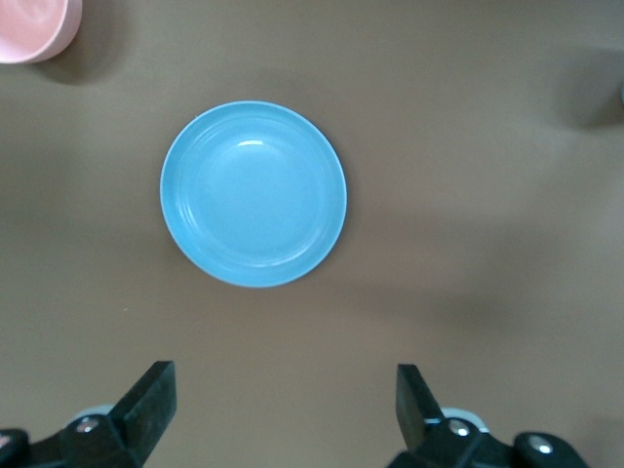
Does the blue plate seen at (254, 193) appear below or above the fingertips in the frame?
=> The blue plate seen at (254, 193) appears above the fingertips in the frame.
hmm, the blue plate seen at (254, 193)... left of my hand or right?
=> Left.
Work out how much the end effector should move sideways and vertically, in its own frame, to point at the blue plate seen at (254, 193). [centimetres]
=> Shift 5.3 cm left and 7.6 cm up.
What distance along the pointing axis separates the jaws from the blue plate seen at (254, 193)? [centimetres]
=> 26.6 cm from the fingertips.
